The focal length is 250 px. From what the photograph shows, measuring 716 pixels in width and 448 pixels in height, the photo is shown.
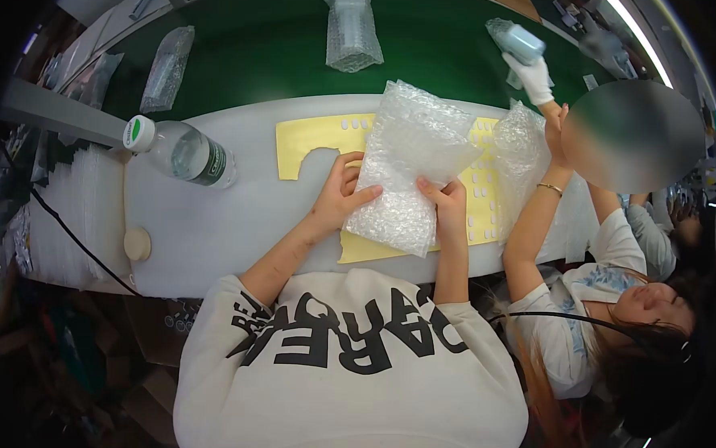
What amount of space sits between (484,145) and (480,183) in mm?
76

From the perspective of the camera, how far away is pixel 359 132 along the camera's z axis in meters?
0.382

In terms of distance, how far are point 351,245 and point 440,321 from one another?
0.173 meters

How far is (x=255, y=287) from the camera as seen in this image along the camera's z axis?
31.6 cm

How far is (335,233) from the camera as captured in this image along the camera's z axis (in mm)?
379

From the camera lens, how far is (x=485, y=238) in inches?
16.11

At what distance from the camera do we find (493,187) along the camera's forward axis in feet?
1.327

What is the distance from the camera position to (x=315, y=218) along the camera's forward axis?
321mm

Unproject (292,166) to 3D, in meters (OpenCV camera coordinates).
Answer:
(-0.102, -0.090, 0.371)

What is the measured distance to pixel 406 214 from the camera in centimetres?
31.7

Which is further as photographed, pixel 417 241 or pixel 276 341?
pixel 417 241

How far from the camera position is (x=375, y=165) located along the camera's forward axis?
0.324m

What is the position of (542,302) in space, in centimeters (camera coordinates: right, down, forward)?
(30.2, 12.5, 30.6)

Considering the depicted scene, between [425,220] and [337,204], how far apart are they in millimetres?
118

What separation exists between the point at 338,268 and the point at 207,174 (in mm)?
235

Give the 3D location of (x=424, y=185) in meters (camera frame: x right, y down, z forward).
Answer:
(0.092, -0.054, 0.335)

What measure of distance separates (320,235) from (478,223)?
0.278 m

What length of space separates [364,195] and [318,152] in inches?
4.76

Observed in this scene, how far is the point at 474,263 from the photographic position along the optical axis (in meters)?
0.415
